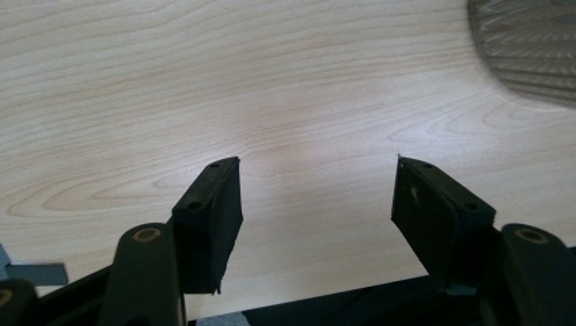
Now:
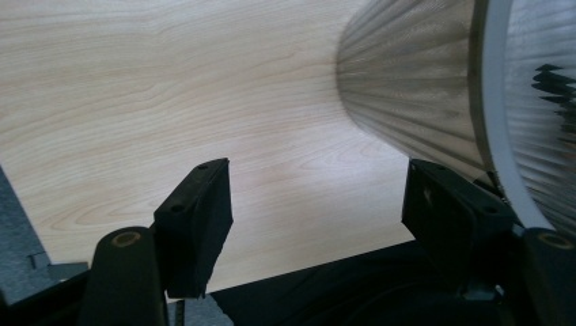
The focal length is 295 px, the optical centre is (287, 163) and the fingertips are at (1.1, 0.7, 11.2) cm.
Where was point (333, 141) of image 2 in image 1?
[444, 100]
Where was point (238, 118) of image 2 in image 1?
[298, 53]
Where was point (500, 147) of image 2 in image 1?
out of view
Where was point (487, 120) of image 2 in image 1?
out of view
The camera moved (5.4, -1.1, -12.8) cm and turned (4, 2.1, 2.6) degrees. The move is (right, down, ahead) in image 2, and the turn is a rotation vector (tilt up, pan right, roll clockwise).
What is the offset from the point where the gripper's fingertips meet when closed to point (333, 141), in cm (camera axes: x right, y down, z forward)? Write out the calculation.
In image 1: (444, 100)
Lens distortion: small
Corrected for the turn = (444, 100) rotated by (-4, -2.1, -2.6) degrees = (426, 116)
Parallax in x = 426 - 333 = 93 px
Pixels from centre = 426 - 287 = 139 px
Depth = (focal length * move right - pixels from centre * move ahead) / parallax = (295 * 5.4 - 139 * (-12.8)) / 93 = (1593 - (-1779.2)) / 93 = 3372.2 / 93 = 36.3 cm
Right of the camera = (x - centre x) * depth / focal length = (333 - 287) * 36.3 / 295 = 5.7 cm
Down from the camera = (y - centre y) * depth / focal length = (141 - 163) * 36.3 / 295 = -2.7 cm
From the fingertips = (right, down, depth) - fingertips = (5.7, -2.7, 36.3) - (1.1, 0.7, 11.2) = (4.6, -3.4, 25.1) cm
Between the fingers? no
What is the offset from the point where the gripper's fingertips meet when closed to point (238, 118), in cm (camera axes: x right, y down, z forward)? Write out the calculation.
In image 1: (298, 53)
Lens distortion: small
Corrected for the turn = (298, 53) rotated by (-4, -2.1, -2.6) degrees = (283, 76)
Parallax in x = 283 - 238 = 45 px
Pixels from centre = 283 - 287 = -4 px
Depth = (focal length * move right - pixels from centre * move ahead) / parallax = (295 * 5.4 - (-4) * (-12.8)) / 45 = (1593 - 51.2) / 45 = 1541.8 / 45 = 34.3 cm
Right of the camera = (x - centre x) * depth / focal length = (238 - 287) * 34.3 / 295 = -5.7 cm
Down from the camera = (y - centre y) * depth / focal length = (118 - 163) * 34.3 / 295 = -5.2 cm
From the fingertips = (right, down, depth) - fingertips = (-5.7, -5.2, 34.3) - (1.1, 0.7, 11.2) = (-6.8, -5.9, 23.1) cm
Between the fingers? no
